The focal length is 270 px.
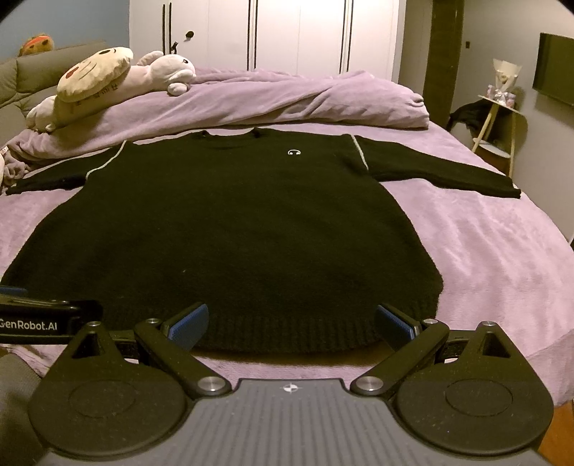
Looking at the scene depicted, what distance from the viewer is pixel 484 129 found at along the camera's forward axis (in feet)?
5.298

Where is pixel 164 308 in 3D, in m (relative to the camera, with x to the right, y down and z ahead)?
(-0.116, 0.060, 0.222)

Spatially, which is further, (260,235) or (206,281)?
(260,235)

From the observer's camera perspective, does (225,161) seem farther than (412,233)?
Yes

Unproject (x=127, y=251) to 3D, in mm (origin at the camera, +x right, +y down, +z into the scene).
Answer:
(-194, 10, 277)

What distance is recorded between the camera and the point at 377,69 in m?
1.870

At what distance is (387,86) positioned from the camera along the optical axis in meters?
0.777

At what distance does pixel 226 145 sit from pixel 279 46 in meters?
1.869

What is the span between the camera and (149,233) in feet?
0.999

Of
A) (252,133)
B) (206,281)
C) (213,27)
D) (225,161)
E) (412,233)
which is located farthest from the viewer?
(213,27)

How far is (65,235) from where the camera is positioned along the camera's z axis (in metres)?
0.291

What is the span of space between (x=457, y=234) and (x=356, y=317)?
216mm

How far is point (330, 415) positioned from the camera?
4.7 centimetres

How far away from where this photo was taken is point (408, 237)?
0.296 m

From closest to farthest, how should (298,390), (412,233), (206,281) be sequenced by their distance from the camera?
1. (298,390)
2. (206,281)
3. (412,233)

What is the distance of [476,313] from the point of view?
222 millimetres

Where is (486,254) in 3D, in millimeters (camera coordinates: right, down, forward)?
(260, 15, 282)

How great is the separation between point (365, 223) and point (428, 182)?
0.219 meters

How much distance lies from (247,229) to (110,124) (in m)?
0.742

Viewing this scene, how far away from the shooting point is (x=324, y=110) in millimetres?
768

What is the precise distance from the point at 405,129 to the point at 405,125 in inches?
0.73

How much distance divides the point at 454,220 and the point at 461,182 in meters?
0.169

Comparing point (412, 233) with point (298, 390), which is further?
point (412, 233)
